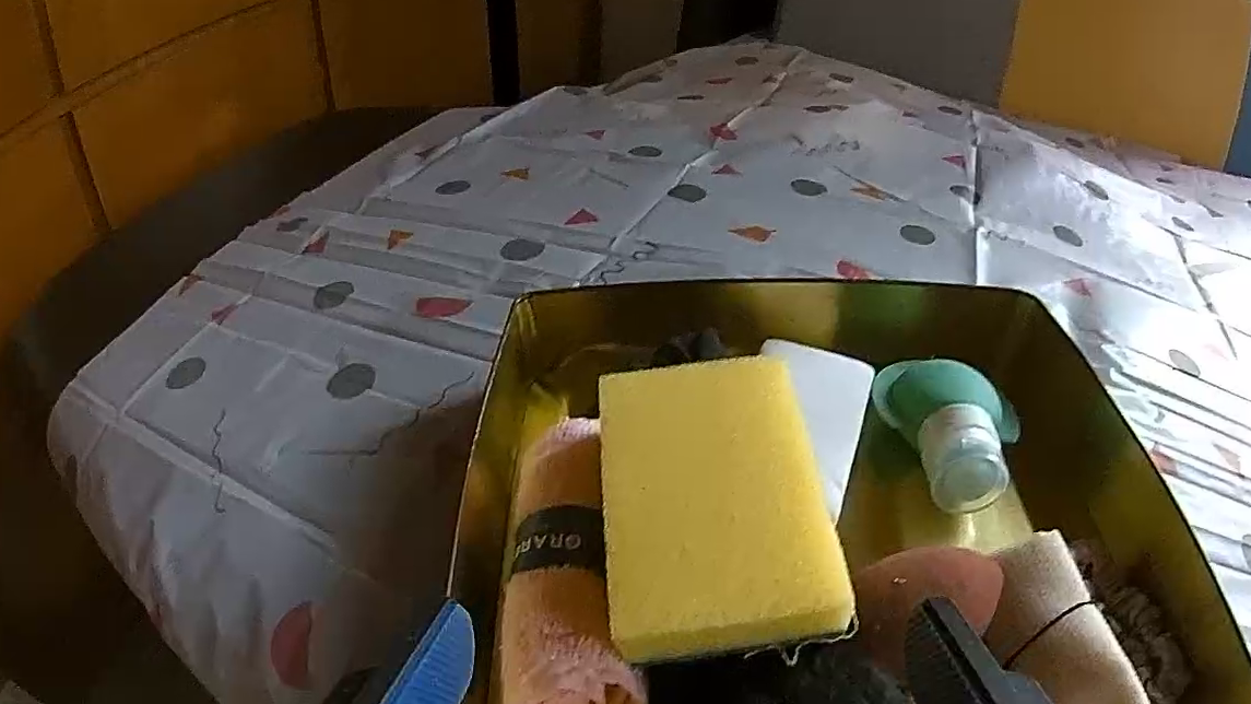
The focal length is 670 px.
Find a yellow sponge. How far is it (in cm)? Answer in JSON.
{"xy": [712, 496], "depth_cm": 20.3}
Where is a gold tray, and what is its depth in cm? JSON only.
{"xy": [757, 301], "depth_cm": 32.9}
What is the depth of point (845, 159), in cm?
55.6
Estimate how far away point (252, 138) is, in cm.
69.6
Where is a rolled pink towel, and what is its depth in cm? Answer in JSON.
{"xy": [553, 626], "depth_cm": 19.8}
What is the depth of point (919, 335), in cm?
34.1
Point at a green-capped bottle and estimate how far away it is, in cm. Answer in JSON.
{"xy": [953, 431], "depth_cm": 26.7}
